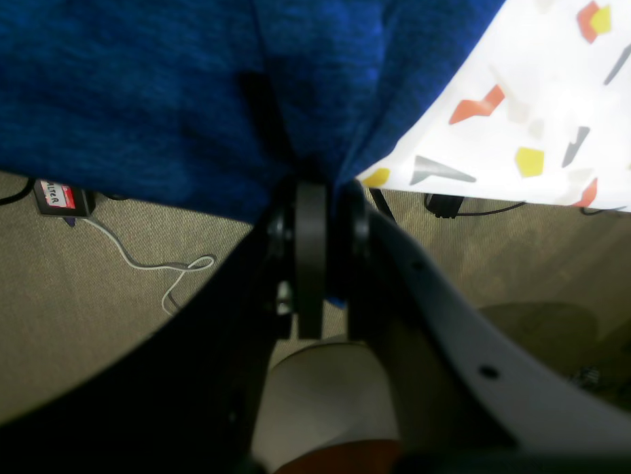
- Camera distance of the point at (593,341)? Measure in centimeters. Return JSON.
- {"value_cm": 164.6}
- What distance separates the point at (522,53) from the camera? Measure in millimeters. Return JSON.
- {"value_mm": 113}
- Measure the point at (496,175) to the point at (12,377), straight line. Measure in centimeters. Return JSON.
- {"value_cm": 142.0}
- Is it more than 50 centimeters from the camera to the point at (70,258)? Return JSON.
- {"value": true}
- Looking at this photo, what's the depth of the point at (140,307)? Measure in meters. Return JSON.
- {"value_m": 1.038}
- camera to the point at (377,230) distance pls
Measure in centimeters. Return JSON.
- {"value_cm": 9.1}
